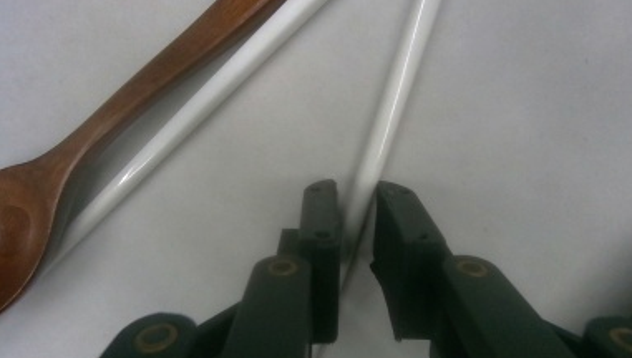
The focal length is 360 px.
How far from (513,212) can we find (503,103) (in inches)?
1.27

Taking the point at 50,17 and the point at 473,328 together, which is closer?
the point at 473,328

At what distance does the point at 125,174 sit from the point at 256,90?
0.051m

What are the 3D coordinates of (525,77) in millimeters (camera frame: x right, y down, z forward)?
(60, -29, 101)

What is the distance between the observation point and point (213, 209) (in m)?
0.114

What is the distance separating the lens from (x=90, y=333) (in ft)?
0.401

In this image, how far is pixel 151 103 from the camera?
11.1 centimetres

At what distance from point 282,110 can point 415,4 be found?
0.049 meters

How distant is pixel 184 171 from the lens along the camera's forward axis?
4.50 inches

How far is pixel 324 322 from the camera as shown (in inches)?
2.91

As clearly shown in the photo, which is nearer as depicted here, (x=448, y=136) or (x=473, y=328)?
(x=473, y=328)

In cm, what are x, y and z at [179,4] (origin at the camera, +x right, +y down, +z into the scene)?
(-4.1, -5.3, 11.0)

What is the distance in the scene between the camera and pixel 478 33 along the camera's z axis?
102 mm

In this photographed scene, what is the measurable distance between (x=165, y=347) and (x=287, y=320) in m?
0.019

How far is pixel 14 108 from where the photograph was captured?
11.9cm

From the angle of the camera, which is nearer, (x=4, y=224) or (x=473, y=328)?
(x=473, y=328)

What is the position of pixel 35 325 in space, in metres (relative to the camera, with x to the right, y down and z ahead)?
(-0.096, 0.051, 0.124)

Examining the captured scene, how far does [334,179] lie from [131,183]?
6.5 centimetres

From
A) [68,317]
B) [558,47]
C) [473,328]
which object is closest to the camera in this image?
[473,328]

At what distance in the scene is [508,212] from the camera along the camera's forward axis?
10.5cm

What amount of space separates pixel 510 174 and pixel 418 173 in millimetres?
26

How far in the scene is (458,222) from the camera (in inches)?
4.20

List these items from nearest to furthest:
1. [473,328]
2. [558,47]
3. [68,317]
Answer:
[473,328]
[558,47]
[68,317]
